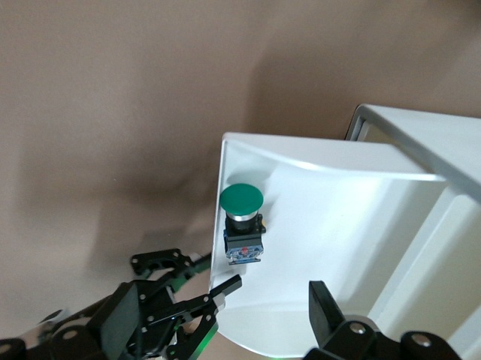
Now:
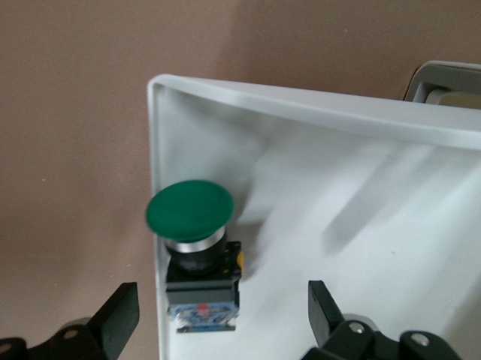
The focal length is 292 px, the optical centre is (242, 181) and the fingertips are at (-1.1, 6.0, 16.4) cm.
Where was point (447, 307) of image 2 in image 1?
[372, 243]
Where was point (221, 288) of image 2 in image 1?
[254, 238]
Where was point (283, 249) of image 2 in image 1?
[283, 216]
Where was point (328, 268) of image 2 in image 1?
[307, 226]
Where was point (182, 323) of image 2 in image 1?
[232, 259]
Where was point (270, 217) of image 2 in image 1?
[277, 200]
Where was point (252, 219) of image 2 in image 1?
[268, 201]
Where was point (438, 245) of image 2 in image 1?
[366, 210]
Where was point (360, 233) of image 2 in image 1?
[324, 207]
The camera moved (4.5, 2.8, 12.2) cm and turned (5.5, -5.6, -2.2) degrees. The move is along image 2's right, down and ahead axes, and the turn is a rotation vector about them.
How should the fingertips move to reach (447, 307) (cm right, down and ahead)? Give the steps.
Same point in image 1: (372, 243)
Lens distortion: small
Without the rotation = (372, 243) rotated by (-5.5, 5.6, 2.2) degrees = (409, 283)
Parallax in x = 409 − 447 = -38 px
Pixels from centre = 409 − 242 = 167 px
Depth = (focal length × move right − pixels from centre × move ahead) ÷ parallax = (292 × 4.5 − 167 × 12.2) ÷ (-38) = (1314 − 2037.4) ÷ (-38) = -723.4 ÷ (-38) = 19.0 cm
Right of the camera ≈ 13.6 cm
Down from the camera ≈ 8.3 cm
From the fingertips = (right, down, depth) − fingertips = (13.6, 8.3, 19.0) − (-1.1, 6.0, 16.4) = (14.7, 2.3, 2.6) cm
Between the fingers? no
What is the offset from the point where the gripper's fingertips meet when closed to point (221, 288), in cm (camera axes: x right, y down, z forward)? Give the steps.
Same point in image 1: (254, 238)
Lens distortion: small
Without the rotation = (254, 238) rotated by (-5.5, 5.6, 2.2) degrees = (281, 269)
Parallax in x = 281 − 221 = 60 px
Pixels from centre = 281 − 242 = 39 px
Depth = (focal length × move right − pixels from centre × move ahead) ÷ parallax = (292 × 4.5 − 39 × 12.2) ÷ 60 = (1314 − 475.8) ÷ 60 = 838.2 ÷ 60 = 14.0 cm
Right of the camera = (x − centre x) × depth ÷ focal length = (221 − 242) × 14.0 ÷ 292 = -1.0 cm
Down from the camera = (y − centre y) × depth ÷ focal length = (288 − 181) × 14.0 ÷ 292 = 5.1 cm
From the fingertips = (right, down, depth) − fingertips = (-1.0, 5.1, 14.0) − (-1.1, 6.0, 16.4) = (0.1, -0.9, -2.4) cm
Between the fingers? maybe
